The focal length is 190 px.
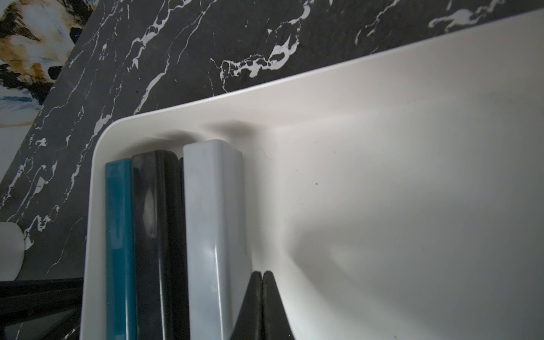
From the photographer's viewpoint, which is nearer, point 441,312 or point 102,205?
point 441,312

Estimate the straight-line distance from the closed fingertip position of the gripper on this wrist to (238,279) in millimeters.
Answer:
23

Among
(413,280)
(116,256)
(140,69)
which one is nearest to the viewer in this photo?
(413,280)

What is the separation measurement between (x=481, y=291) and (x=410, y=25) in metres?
0.141

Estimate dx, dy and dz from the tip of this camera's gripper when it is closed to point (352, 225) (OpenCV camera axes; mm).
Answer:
(51, -21, 17)

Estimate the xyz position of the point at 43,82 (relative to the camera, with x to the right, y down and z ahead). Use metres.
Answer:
(-0.333, -0.124, 0.284)

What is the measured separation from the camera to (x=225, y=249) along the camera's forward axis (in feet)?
0.334

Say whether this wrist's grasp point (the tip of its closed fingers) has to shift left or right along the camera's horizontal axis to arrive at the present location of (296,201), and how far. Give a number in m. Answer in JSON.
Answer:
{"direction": "right", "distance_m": 0.019}

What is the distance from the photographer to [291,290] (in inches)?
4.71

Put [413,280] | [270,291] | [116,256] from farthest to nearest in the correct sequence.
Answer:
[116,256]
[413,280]
[270,291]

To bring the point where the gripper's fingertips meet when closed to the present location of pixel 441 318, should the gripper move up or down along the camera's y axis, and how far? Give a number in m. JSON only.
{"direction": "down", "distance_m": 0.018}

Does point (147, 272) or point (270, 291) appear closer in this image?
point (270, 291)

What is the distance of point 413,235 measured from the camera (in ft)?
0.338

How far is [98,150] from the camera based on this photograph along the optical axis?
0.438 feet

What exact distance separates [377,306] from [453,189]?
0.233 feet

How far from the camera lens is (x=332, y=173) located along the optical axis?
119 millimetres

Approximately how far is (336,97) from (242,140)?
2.70 inches

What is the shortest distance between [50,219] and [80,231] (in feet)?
0.175

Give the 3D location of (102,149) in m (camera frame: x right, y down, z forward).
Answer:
(-0.115, -0.014, 0.134)

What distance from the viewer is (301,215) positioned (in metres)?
0.122

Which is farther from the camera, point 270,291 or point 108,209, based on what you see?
point 108,209

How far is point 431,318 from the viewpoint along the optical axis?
97 millimetres

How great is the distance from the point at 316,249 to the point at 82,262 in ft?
0.717

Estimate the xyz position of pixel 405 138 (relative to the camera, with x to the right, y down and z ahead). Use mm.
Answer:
(80, -18, 109)

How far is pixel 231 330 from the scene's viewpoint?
97 mm

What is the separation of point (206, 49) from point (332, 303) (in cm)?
20.1

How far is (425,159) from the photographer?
0.105 meters
